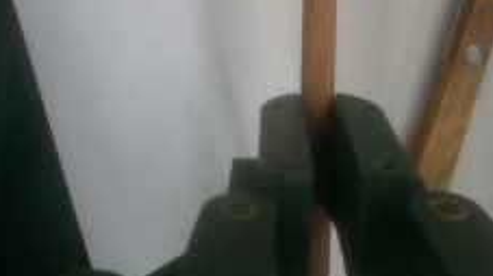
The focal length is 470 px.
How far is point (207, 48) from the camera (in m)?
0.15
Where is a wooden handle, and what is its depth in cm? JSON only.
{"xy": [459, 74], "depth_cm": 15.5}
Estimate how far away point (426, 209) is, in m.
0.07
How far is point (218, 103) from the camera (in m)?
0.15
